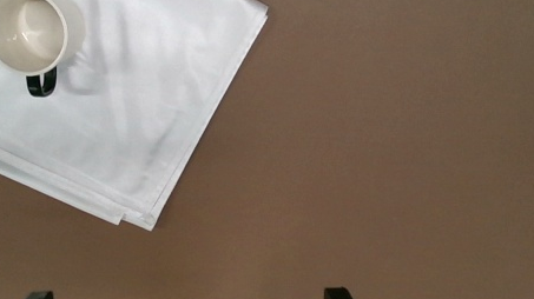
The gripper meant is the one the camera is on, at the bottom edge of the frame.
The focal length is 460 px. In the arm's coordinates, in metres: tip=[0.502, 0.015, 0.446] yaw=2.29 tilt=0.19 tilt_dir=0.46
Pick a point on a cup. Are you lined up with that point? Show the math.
Cup: at (38, 46)
Spot straight below the gripper: (223, 86)
Gap right in the image ≈ -0.194 m
Gap up in the image ≈ 0.050 m
Image right, in the arm's axes = (cos(yaw), sin(yaw)) = (cos(2.29), sin(2.29)) = (-0.659, 0.752)
Image up, in the arm's axes = (-sin(yaw), cos(yaw)) = (-0.752, -0.659)
Move = gap right × image right + gap up × image up = -0.194 × (-0.659, 0.752) + 0.050 × (-0.752, -0.659) = (0.090, -0.179) m
New position = tip + move = (0.502, 0.015) + (0.090, -0.179) = (0.592, -0.164) m
Length of the move = √(0.090² + (-0.179)²) = 0.200 m
Lined up (within 0.02 m)? 0.200 ≥ 0.02, so no
